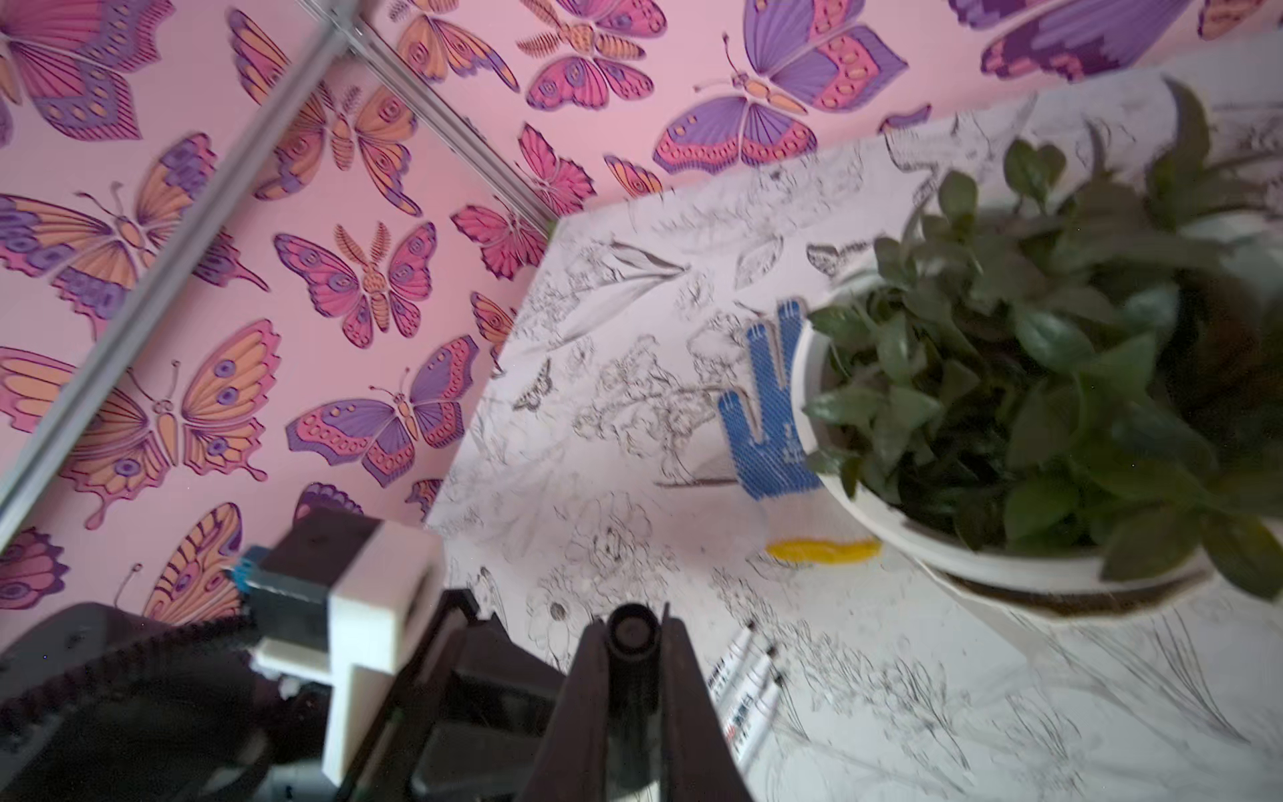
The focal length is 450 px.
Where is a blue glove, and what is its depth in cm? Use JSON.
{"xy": [772, 472], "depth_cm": 36.8}
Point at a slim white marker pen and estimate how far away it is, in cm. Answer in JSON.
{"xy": [728, 666], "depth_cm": 32.7}
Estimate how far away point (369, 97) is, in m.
0.647
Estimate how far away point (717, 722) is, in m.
0.067
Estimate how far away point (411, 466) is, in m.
0.736
